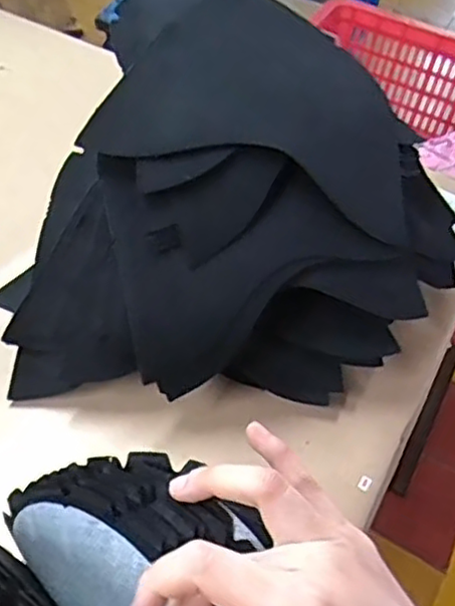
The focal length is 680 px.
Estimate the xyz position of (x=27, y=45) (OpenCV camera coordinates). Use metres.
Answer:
(-0.245, -0.316, 0.825)

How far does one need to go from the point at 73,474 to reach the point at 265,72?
1.097ft

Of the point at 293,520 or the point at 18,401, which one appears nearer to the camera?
the point at 293,520

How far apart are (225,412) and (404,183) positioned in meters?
0.23

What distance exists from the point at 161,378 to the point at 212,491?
0.22 metres

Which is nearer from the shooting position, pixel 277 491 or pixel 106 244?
pixel 277 491

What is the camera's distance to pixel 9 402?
534mm

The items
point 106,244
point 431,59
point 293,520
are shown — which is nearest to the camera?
point 293,520

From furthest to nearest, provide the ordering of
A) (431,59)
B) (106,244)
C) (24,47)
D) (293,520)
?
(431,59) → (24,47) → (106,244) → (293,520)

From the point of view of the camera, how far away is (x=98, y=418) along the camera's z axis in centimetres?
53.9

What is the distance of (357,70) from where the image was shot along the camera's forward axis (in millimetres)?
563

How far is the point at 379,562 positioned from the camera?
297 mm

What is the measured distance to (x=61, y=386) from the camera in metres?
0.53

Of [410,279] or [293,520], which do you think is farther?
[410,279]

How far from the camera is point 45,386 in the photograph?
53.0 centimetres

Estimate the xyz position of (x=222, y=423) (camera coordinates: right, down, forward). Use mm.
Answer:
(-4, 95, 536)

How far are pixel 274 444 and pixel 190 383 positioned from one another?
19.8 cm

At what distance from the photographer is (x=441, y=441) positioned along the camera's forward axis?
1.42m

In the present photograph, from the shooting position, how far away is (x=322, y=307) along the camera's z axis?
0.51 metres

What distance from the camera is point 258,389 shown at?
1.776 ft

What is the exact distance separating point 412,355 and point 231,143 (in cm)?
24.5

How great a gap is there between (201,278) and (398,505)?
1.02 m

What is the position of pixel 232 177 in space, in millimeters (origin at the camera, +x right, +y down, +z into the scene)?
(3, -90, 489)
